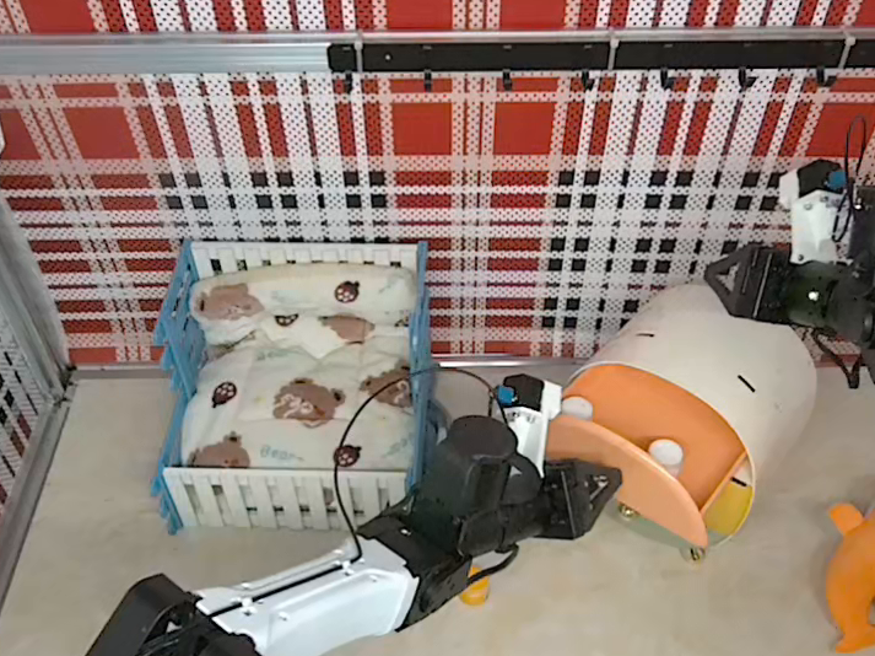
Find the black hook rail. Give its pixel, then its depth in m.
(346, 60), 0.897 m
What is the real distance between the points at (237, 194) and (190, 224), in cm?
8.1
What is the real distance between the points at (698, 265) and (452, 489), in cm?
64.3
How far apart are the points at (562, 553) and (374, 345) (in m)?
0.345
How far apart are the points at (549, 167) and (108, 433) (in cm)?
65.9
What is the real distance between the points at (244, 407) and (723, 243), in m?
0.637
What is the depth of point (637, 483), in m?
0.823
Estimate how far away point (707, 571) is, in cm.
103.3
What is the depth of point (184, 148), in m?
1.034
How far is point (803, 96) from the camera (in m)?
0.983
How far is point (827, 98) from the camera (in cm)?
98.3
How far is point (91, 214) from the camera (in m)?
1.114
